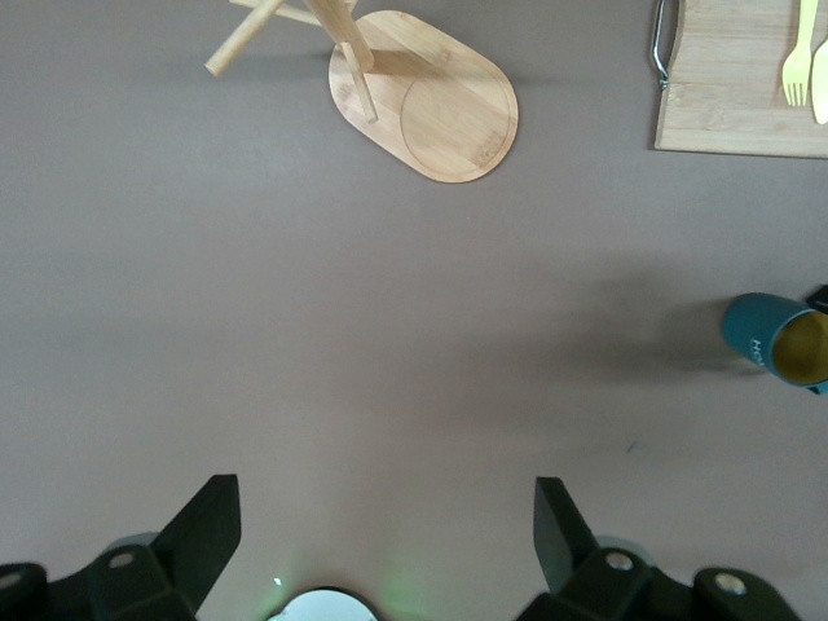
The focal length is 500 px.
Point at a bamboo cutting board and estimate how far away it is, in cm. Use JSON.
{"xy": [722, 100], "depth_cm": 52.1}
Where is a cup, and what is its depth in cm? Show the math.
Pixel: (774, 330)
Endpoints: (769, 370), (796, 300)
Apparent size = √((796 - 769)² + (370 - 300)²) = 75 px
Physical size ≈ 7.8 cm
Depth = focal length × physical size / apparent size = 500 × 7.8 / 75 = 52.0 cm
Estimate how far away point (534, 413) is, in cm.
63.0
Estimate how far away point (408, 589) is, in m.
0.702
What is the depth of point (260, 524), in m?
0.693
